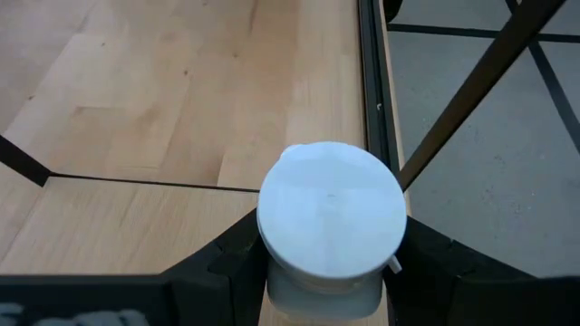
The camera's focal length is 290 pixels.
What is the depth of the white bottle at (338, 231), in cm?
7.1
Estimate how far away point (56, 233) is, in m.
0.149
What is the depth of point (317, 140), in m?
0.231
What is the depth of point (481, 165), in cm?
114.9
